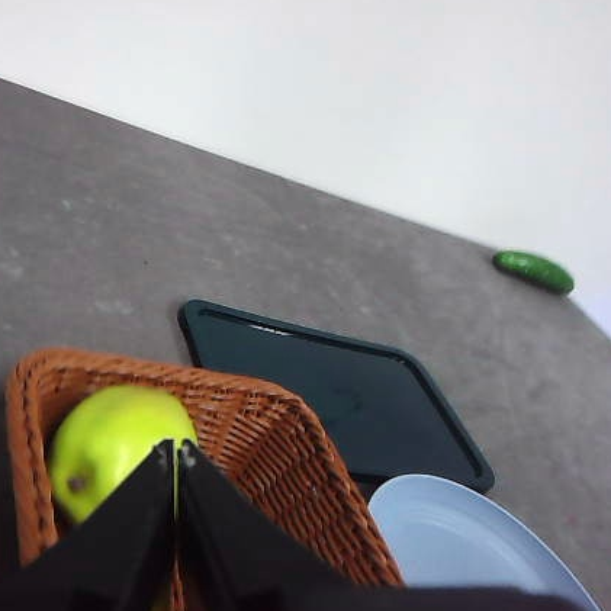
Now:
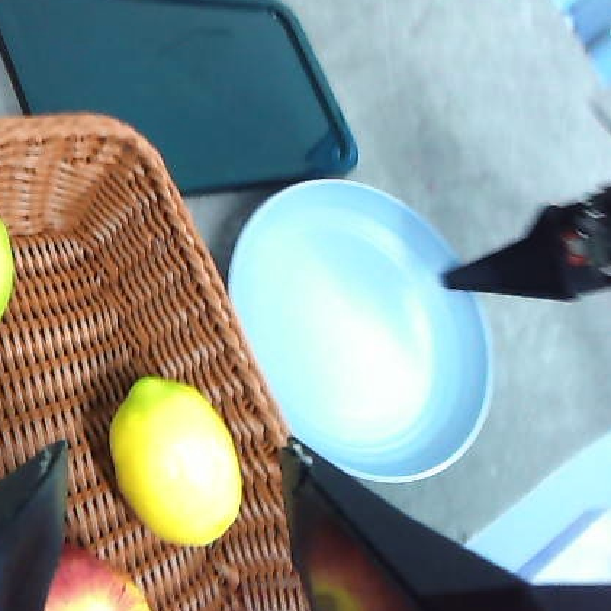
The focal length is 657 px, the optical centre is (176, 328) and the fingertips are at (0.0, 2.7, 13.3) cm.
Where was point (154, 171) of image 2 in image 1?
[315, 428]
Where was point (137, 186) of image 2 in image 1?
[298, 440]
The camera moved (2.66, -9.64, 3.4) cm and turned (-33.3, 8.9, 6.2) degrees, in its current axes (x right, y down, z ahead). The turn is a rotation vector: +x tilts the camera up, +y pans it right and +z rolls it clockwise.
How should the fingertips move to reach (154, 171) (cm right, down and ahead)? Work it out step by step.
Same point in image 1: (315, 428)
Lens distortion: small
Corrected for the turn = (315, 428) rotated by (33.3, -8.9, -6.2) degrees = (204, 17)
Parallax in y = 17 - 171 = -154 px
Pixels from centre = 17 - 328 = -311 px
Depth = (focal length * move down - pixels from centre * move ahead) / parallax = (657 * (-9.64) - (-311) * 3.4) / (-154) = (-6333.48 - (-1057.4)) / (-154) = -5276.08 / (-154) = 34.3 cm
Right of the camera = (x - centre x) * depth / focal length = (154 - 176) * 34.3 / 657 = -1.1 cm
Down from the camera = (y - centre y) * depth / focal length = (171 - 328) * 34.3 / 657 = -8.2 cm
Offset = (right, down, depth) - fingertips = (-1.1, -8.2, 34.3) - (0.0, 2.7, 13.3) = (-1.1, -10.9, 21.0) cm
Between the fingers? no
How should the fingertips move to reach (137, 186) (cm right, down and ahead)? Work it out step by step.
Same point in image 1: (298, 440)
Lens distortion: small
Corrected for the turn = (298, 440) rotated by (33.3, -8.9, -6.2) degrees = (187, 33)
Parallax in y = 33 - 186 = -153 px
Pixels from centre = 33 - 328 = -295 px
Depth = (focal length * move down - pixels from centre * move ahead) / parallax = (657 * (-9.64) - (-295) * 3.4) / (-153) = (-6333.48 - (-1003)) / (-153) = -5330.48 / (-153) = 34.8 cm
Right of the camera = (x - centre x) * depth / focal length = (137 - 176) * 34.8 / 657 = -2.1 cm
Down from the camera = (y - centre y) * depth / focal length = (186 - 328) * 34.8 / 657 = -7.5 cm
Offset = (right, down, depth) - fingertips = (-2.1, -7.5, 34.8) - (0.0, 2.7, 13.3) = (-2.1, -10.2, 21.5) cm
Between the fingers? no
